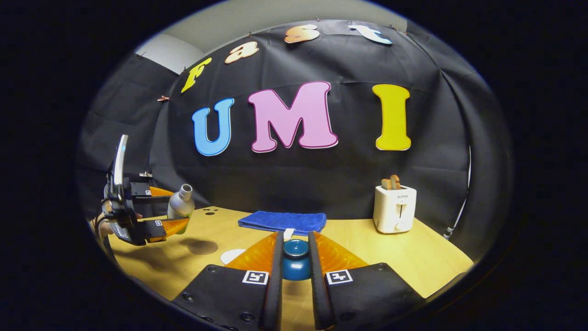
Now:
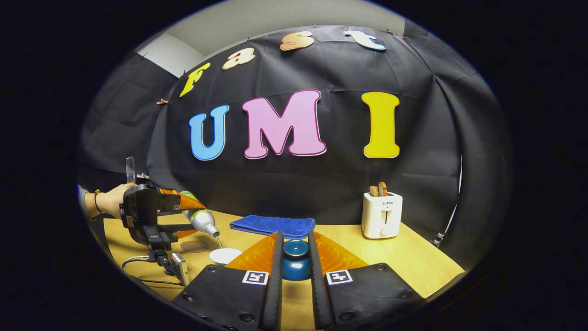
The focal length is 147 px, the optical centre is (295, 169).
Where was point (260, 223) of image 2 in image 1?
[270, 220]
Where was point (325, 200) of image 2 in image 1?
[337, 194]
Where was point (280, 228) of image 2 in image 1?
[291, 224]
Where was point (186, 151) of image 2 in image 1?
[190, 147]
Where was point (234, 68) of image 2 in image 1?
[237, 62]
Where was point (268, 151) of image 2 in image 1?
[277, 143]
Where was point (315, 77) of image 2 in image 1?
[324, 69]
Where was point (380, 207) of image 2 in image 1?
[395, 200]
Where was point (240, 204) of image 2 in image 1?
[248, 200]
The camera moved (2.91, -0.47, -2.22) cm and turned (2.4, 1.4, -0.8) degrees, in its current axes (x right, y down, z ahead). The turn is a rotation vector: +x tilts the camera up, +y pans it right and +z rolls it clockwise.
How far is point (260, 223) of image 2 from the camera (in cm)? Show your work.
Same point in image 1: (270, 220)
Lens distortion: too large to triangulate
Estimated depth ≈ 60.2 cm
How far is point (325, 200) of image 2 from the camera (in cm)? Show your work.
Same point in image 1: (337, 194)
Lens distortion: small
Without the rotation = (337, 194) rotated by (-2.4, -1.4, 0.8) degrees = (333, 201)
Shift in x = 333 − 325 = 8 px, too small to triangulate
Estimated depth ≈ 60.6 cm
